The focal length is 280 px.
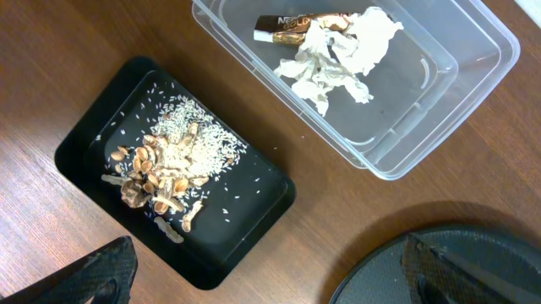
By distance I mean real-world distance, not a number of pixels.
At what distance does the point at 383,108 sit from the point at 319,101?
0.291ft

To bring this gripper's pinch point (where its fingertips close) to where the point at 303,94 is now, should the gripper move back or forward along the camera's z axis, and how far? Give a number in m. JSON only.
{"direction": "forward", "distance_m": 0.247}

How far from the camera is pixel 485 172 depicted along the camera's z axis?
0.372 m

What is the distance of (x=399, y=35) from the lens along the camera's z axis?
355 mm

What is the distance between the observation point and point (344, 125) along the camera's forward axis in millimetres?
364

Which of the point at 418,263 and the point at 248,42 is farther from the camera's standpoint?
the point at 248,42

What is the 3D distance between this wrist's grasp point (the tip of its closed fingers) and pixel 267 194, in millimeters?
282

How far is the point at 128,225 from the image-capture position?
1.158ft

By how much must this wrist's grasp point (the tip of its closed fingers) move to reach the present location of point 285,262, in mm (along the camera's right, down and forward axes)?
(19, 119, 289)

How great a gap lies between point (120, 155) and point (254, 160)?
185 millimetres

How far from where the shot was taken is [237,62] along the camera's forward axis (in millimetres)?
366

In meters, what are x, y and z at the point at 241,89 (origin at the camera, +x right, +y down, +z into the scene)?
(-0.041, -0.086, 0.368)

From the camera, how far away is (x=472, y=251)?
1.227 ft

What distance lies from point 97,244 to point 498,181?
0.566m

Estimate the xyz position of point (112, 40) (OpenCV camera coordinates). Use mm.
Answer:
(-216, -153, 367)

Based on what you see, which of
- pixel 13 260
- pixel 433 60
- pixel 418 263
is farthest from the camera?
pixel 13 260

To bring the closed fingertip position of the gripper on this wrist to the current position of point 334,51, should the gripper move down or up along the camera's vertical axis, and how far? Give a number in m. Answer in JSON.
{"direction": "up", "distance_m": 0.157}

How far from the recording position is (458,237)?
0.372 meters

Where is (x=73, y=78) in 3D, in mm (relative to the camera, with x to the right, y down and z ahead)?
(-272, -103, 371)

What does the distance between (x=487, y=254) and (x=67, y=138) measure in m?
0.574

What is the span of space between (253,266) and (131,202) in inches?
7.32

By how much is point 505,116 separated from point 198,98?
0.417 m

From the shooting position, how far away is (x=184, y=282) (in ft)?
1.274

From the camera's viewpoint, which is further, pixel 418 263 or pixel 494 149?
pixel 494 149

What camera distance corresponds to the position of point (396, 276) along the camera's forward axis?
1.238 feet

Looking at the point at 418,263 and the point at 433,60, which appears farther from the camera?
the point at 433,60

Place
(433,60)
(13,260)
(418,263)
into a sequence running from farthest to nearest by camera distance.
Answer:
(13,260)
(433,60)
(418,263)
